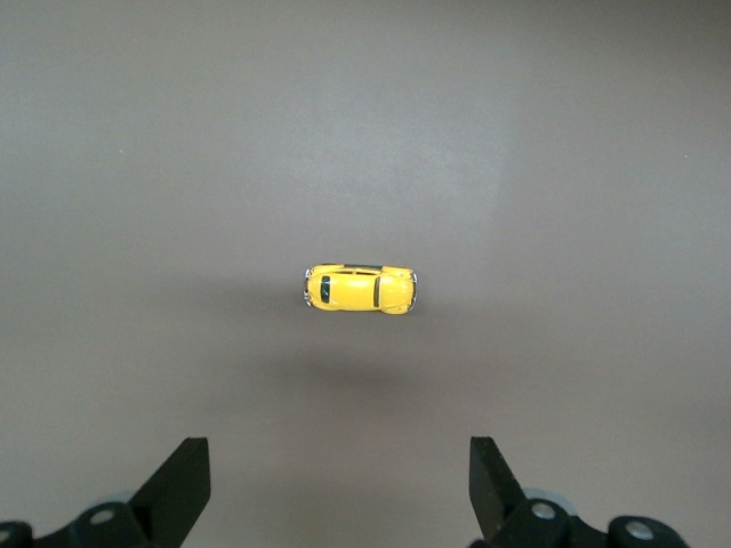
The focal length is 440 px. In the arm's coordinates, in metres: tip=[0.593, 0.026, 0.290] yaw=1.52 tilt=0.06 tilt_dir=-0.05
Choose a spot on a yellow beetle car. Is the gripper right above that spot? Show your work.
Yellow beetle car: at (334, 285)
Going straight down, the gripper lands at: (358, 303)
Error right in the image ~ -0.022 m
Error up in the image ~ 0.017 m
Image right, in the arm's axes = (cos(yaw), sin(yaw)) = (cos(1.52), sin(1.52)) = (0.051, 0.999)
Image up, in the arm's axes = (-sin(yaw), cos(yaw)) = (-0.999, 0.051)
Move = error right * image right + error up * image up = -0.022 * (0.051, 0.999) + 0.017 * (-0.999, 0.051) = (-0.018, -0.021) m
Goal = tip + move = (0.593, 0.026) + (-0.018, -0.021) = (0.575, 0.005) m
Distance to move = sqrt((-0.018)**2 + (-0.021)**2) = 0.028 m
Lined up (within 0.02 m)? 0.028 >= 0.02, so no
